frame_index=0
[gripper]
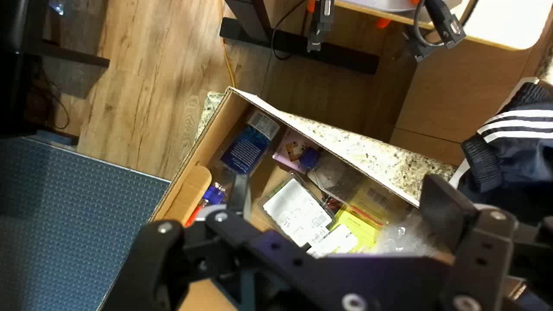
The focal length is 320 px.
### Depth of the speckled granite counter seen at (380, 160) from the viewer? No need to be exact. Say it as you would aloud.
fifty-nine centimetres

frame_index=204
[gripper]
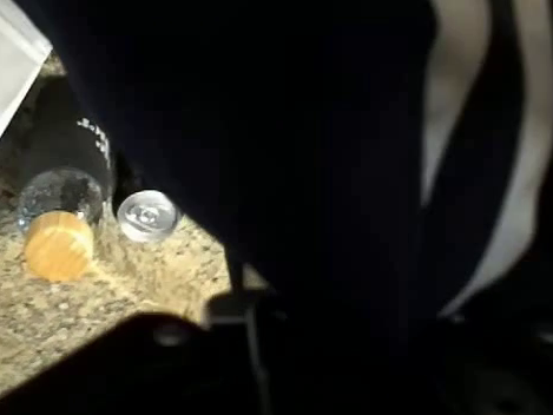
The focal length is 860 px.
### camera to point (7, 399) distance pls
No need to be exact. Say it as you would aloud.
ten centimetres

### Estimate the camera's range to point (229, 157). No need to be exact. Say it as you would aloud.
thirteen centimetres

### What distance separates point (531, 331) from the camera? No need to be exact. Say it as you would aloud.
thirteen centimetres

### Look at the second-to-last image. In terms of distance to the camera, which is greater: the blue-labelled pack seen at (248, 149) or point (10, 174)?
point (10, 174)

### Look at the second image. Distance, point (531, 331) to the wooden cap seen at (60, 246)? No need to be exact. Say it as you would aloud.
sixty-three centimetres

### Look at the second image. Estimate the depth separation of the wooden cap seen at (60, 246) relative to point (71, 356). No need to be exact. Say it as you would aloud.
sixty-one centimetres

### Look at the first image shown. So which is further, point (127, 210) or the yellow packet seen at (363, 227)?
point (127, 210)

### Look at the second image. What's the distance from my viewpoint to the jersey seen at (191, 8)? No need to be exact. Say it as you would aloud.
twelve centimetres

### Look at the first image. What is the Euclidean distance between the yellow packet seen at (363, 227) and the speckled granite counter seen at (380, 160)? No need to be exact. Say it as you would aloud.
thirteen centimetres

